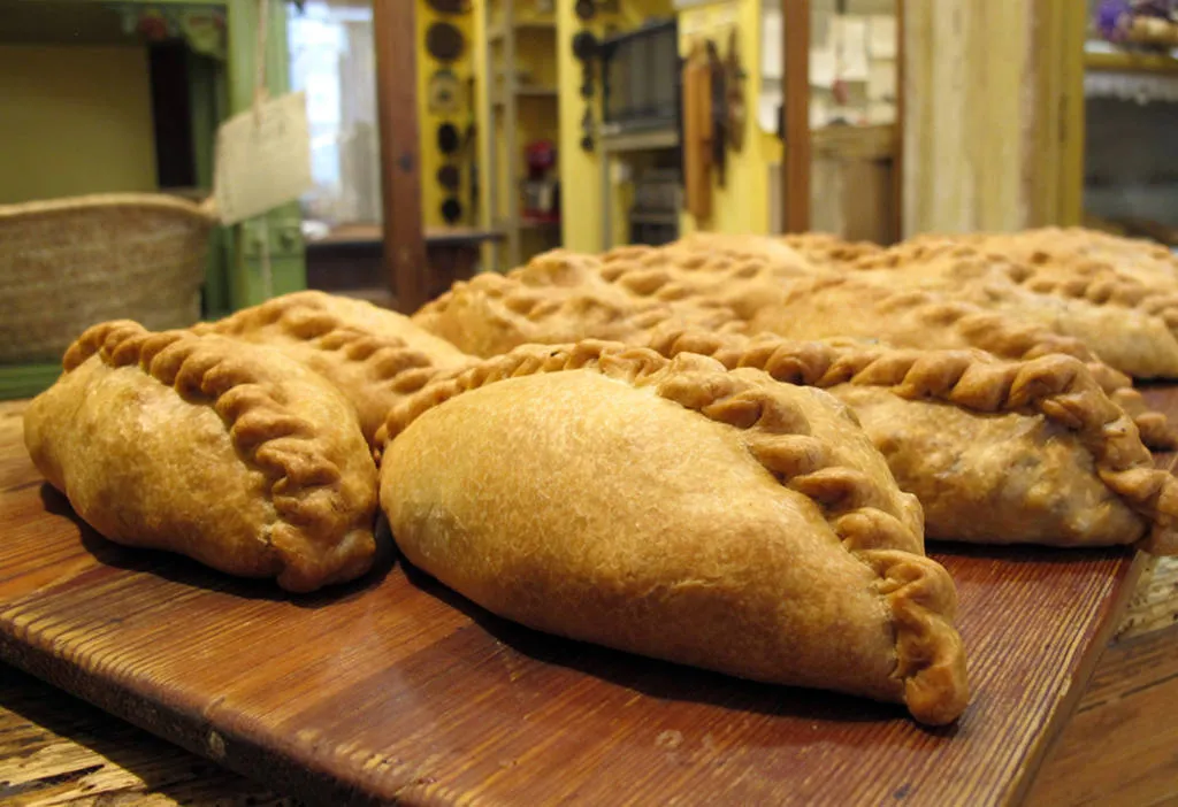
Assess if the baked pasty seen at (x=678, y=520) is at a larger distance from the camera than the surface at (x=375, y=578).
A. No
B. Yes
A
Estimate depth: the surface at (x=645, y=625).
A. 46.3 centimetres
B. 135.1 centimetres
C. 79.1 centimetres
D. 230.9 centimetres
A
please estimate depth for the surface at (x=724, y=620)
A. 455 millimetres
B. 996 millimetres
A
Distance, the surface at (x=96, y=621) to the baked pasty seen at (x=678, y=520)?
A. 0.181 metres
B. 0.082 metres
A
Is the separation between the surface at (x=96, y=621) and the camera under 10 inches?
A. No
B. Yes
A
